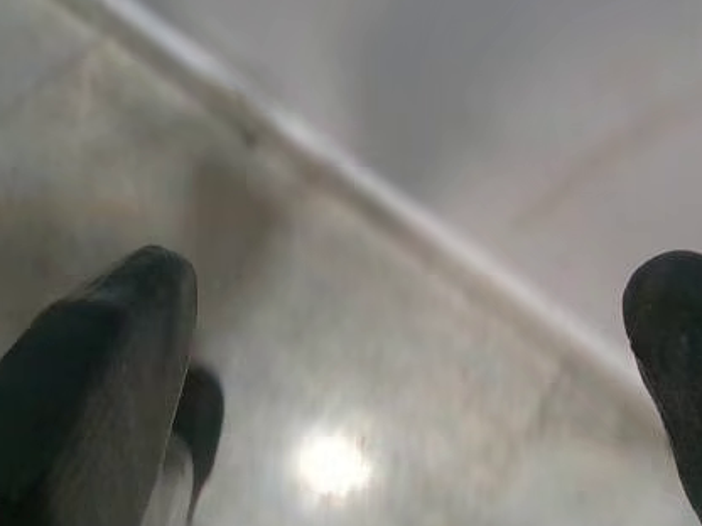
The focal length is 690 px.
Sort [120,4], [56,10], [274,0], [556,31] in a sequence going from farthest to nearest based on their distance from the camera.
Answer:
[56,10]
[120,4]
[274,0]
[556,31]

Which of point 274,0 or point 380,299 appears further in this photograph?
point 380,299

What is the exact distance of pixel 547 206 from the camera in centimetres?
41.0

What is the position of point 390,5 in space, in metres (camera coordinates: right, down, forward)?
(0.019, -0.123, 0.321)

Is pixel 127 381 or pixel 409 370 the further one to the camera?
pixel 409 370

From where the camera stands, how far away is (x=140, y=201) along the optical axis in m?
0.667

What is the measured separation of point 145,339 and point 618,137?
26.9 centimetres

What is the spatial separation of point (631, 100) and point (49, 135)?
569 mm

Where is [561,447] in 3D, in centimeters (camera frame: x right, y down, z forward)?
(20.8, 18.2, 67.5)

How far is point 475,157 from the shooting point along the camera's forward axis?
1.361 feet

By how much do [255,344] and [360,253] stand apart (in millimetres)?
135

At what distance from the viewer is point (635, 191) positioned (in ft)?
1.079

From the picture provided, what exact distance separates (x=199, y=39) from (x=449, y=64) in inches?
10.98

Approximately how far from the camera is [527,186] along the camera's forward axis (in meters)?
0.405

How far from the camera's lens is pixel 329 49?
410 mm

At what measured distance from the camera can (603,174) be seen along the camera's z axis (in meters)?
0.334

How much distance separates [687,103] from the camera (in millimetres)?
250

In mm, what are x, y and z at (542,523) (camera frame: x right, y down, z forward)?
(187, 254, 669)

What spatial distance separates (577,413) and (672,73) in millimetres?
500

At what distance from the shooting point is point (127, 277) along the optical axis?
0.085 m

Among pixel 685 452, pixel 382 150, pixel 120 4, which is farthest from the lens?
pixel 120 4

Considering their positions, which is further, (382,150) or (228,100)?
(228,100)

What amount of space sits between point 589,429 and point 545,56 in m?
0.496
